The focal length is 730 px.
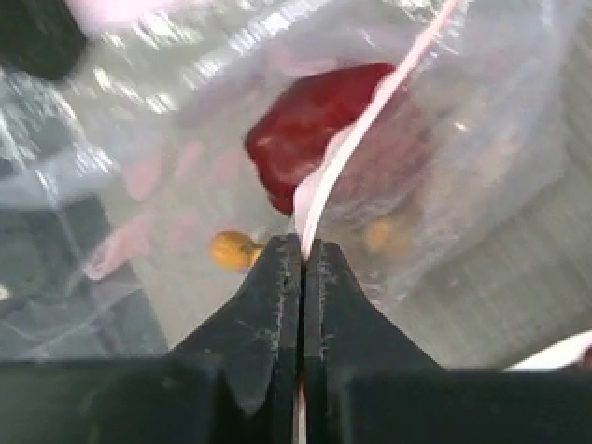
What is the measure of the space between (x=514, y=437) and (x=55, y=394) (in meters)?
0.021

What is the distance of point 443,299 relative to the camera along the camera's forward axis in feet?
1.385

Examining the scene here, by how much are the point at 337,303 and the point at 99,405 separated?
73 millimetres

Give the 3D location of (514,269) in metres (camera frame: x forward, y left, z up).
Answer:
(0.411, -0.123, -0.027)

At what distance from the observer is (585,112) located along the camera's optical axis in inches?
15.99

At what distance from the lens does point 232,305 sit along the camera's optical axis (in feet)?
0.348

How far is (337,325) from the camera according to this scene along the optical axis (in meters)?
0.097

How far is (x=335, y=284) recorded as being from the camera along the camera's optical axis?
114mm

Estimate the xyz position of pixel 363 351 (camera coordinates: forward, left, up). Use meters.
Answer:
(0.088, -0.008, -0.015)

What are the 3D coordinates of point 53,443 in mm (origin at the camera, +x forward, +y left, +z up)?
(34, 11, -10)

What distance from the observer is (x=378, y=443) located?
1.42 inches

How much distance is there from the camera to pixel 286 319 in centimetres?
10.0

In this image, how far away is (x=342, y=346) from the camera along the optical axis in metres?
0.090

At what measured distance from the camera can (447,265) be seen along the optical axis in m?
0.423

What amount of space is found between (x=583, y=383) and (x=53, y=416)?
0.025 metres
